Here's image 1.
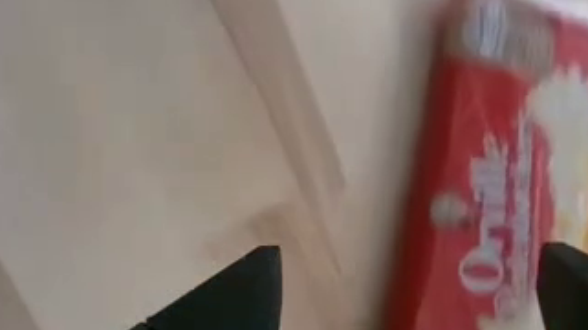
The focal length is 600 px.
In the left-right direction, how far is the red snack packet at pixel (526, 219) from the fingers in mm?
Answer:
48 mm to the right
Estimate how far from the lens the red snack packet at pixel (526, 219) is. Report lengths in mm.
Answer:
about 224 mm
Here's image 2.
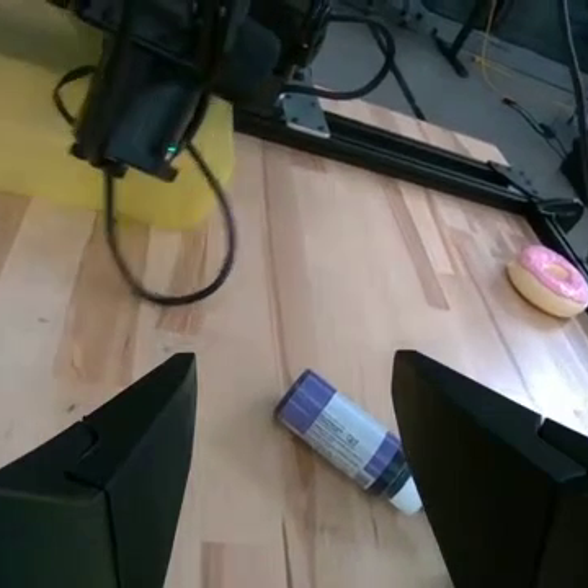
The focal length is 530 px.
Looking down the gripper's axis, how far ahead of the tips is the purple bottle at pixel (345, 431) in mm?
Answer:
about 155 mm
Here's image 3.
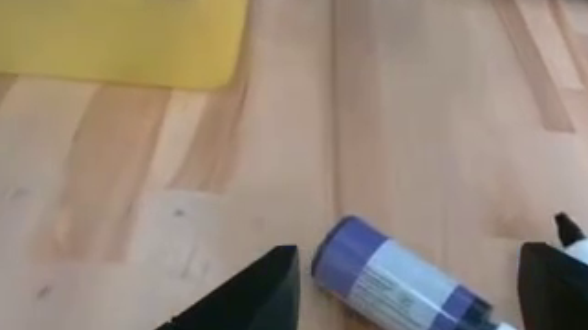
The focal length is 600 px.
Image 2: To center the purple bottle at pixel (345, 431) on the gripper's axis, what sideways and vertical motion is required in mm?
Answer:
38 mm to the right, then 123 mm down
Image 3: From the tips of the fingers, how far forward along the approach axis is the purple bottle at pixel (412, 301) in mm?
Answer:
about 118 mm
